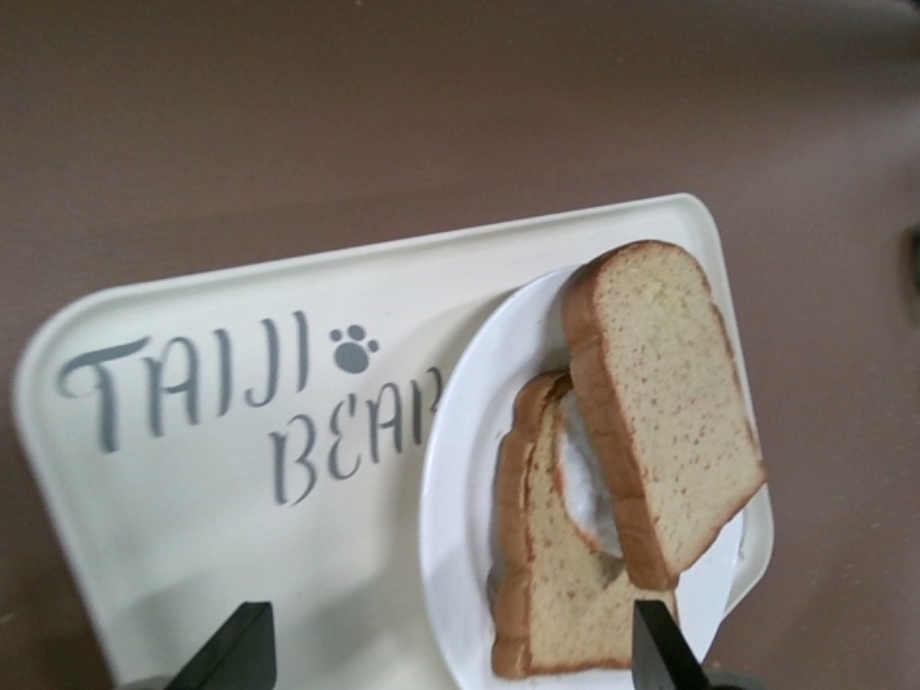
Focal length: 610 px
1. Sideways distance, fingertips to the slice at [654, 364], in cm?
For the slice at [654, 364]: 8.0 cm to the right.
2. how far should the hand go to the side and up or down to be in front of the tray at [223, 424]
[cm]
Move the gripper 8.1 cm to the left and 4.5 cm up.
3. in the cam frame, jaws up or down toward the slice at [654, 364]
The gripper should go up.
4. Is the gripper going to be short of the slice at [654, 364] even after moving 7.5 cm in the direction it points? True or false?
true
5. Along the direction of approach, how far does the tray at [223, 424] lie ahead of the tips, in cm?
Estimated 4.5 cm.
